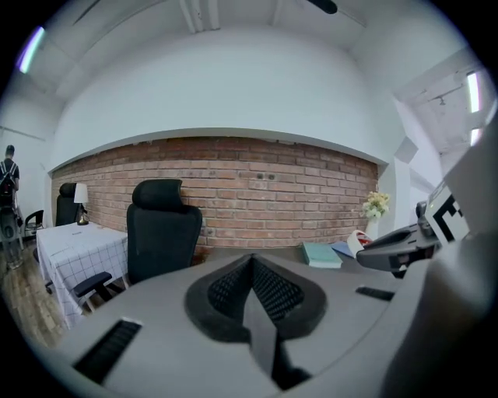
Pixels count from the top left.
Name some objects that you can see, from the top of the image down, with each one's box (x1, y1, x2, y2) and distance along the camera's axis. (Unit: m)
1. black office chair: [74, 180, 202, 301], 0.529 m
2. blue book: [331, 242, 354, 258], 0.615 m
3. teal book: [303, 243, 342, 268], 0.520 m

